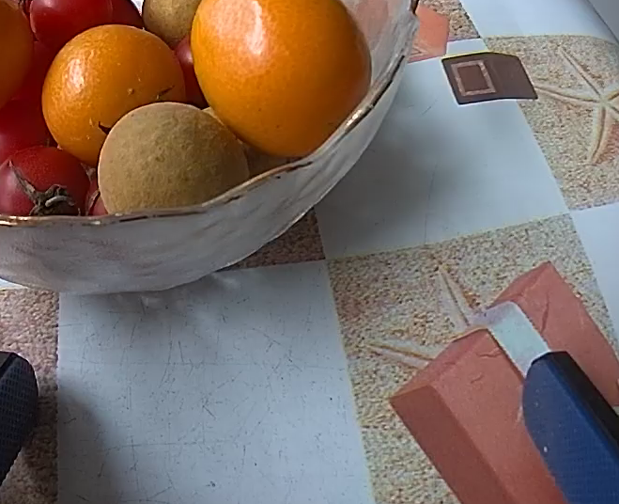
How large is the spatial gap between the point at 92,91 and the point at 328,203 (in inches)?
2.42

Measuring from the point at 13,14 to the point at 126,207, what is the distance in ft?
0.18

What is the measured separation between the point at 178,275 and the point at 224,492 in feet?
0.14

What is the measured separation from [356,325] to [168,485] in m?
0.05

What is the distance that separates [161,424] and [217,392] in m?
0.01

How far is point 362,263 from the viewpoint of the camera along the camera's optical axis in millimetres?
132

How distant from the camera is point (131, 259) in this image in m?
0.09

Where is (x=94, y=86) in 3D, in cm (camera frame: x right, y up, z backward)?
(-4.4, 3.3, -10.8)

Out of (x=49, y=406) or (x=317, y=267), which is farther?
(x=317, y=267)

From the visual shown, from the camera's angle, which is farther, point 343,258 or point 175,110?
point 343,258

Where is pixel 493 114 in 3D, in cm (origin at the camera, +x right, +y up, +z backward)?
(5.2, 3.7, -15.2)

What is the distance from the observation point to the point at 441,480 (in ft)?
0.35

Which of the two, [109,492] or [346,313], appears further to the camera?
[346,313]

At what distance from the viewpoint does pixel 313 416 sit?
114mm

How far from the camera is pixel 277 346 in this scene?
121 mm

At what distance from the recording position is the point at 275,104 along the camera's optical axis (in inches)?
3.78

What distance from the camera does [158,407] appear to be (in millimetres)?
112

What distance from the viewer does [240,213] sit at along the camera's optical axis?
0.09 m

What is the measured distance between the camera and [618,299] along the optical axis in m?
0.12

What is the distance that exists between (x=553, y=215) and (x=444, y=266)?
33mm

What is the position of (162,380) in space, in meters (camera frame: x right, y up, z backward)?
(-0.030, -0.027, -0.116)
